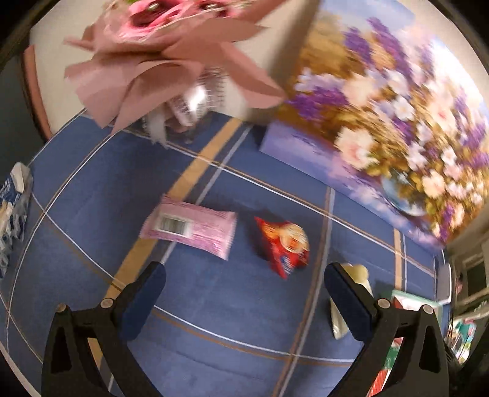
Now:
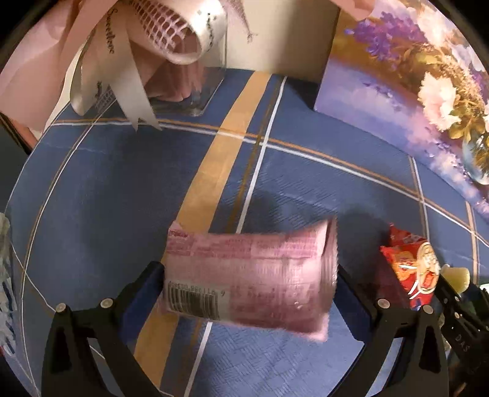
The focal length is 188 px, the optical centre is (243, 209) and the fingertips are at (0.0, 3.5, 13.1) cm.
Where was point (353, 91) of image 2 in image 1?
[287, 140]
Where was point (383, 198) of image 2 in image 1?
[289, 208]
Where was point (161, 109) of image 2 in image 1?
[169, 134]
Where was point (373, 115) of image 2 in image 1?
[301, 157]
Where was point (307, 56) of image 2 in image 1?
[269, 112]
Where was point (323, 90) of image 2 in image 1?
[267, 139]
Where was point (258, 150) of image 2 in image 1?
[216, 170]
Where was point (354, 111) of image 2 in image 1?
[287, 153]
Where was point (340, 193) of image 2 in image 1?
[258, 200]
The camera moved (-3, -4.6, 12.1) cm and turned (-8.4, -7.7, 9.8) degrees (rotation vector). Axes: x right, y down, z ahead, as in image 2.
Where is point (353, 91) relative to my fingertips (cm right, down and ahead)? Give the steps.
Same point in image 1: (287, 140)
Lens distortion: too large to triangulate
Estimated depth ≈ 14.6 cm
Right of the camera ≈ 11.7 cm
Down from the camera ≈ -12.6 cm
Offset = (right, down, depth) − fingertips = (11.7, -12.6, 14.6) − (0.0, 3.5, 13.1) = (11.7, -16.1, 1.5) cm
Would closing now pinch that exact spot? no
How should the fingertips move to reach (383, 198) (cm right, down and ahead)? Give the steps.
Same point in image 1: (289, 208)
Lens distortion: too large to triangulate
Estimated depth ≈ 14.1 cm
Right of the camera ≈ 13.2 cm
Down from the camera ≈ -1.1 cm
Offset = (right, down, depth) − fingertips = (13.2, -1.1, 14.1) − (0.0, 3.5, 13.1) = (13.2, -4.6, 1.0) cm
Would closing now pinch that exact spot? no
